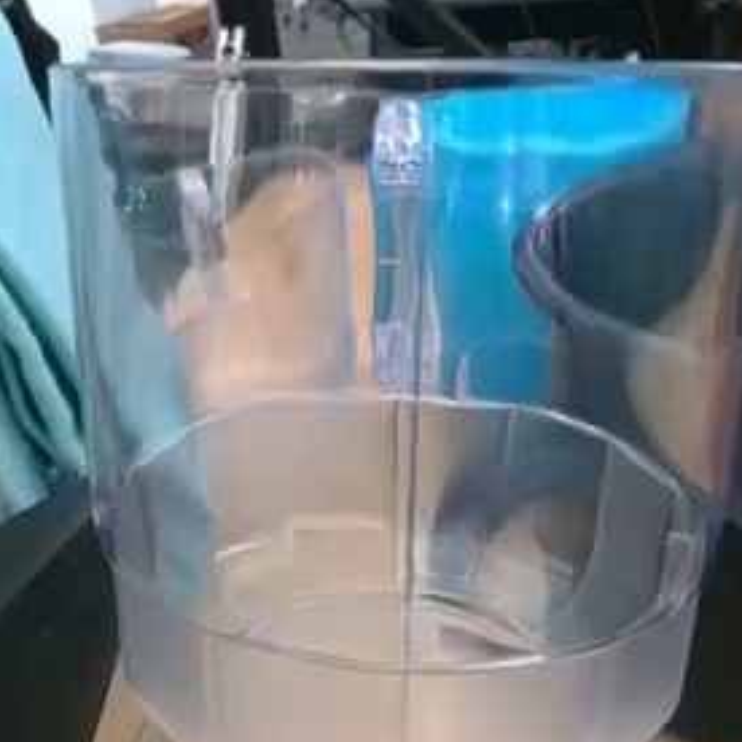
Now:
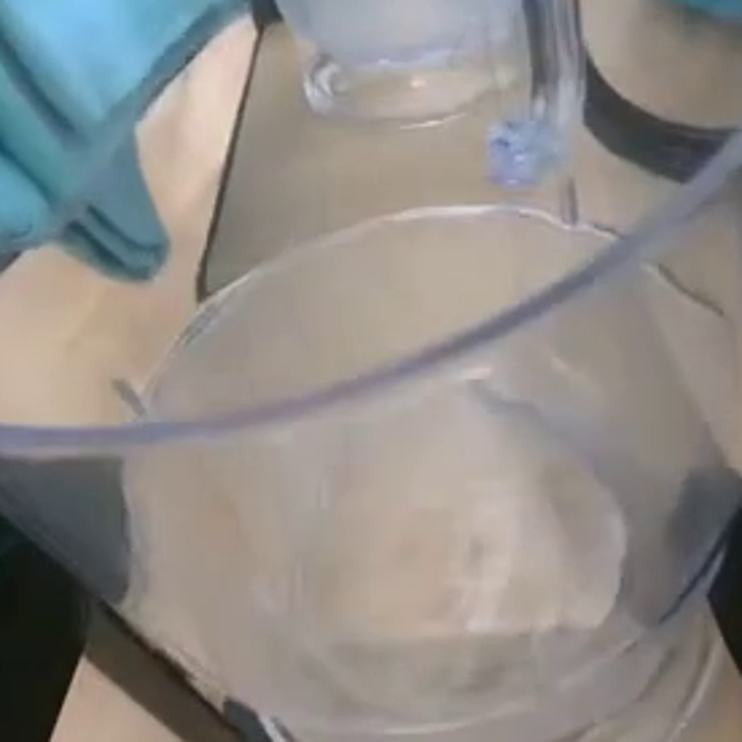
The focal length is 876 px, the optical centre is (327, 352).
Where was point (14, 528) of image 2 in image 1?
on the gripper
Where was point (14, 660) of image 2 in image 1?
on the gripper
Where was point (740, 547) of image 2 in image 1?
on the gripper
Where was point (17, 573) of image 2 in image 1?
on the gripper
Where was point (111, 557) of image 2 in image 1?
on the gripper
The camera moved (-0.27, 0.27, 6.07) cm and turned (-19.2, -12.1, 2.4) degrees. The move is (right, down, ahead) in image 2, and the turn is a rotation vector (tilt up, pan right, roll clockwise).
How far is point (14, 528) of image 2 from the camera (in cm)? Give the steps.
Match in image 1: it moves with the camera, so can't triangulate
Depth: about 8.5 cm
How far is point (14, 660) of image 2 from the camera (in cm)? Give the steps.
Match in image 1: it moves with the camera, so can't triangulate
Depth: about 8.2 cm
